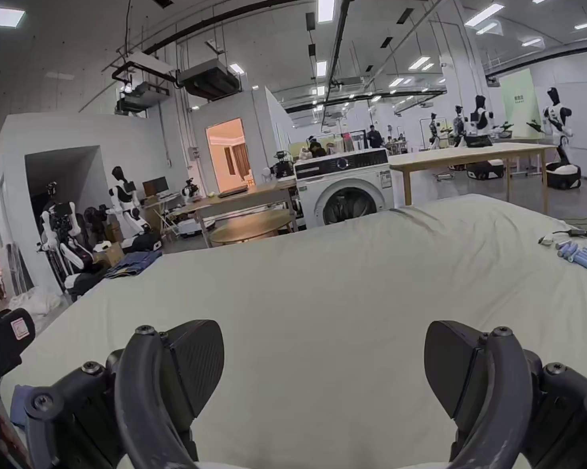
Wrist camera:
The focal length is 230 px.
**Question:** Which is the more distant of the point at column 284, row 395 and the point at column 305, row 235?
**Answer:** The point at column 305, row 235

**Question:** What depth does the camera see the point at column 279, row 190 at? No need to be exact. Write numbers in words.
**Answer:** One hundred forty-eight centimetres

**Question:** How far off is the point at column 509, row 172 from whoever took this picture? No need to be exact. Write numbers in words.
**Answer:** One hundred sixty-two centimetres

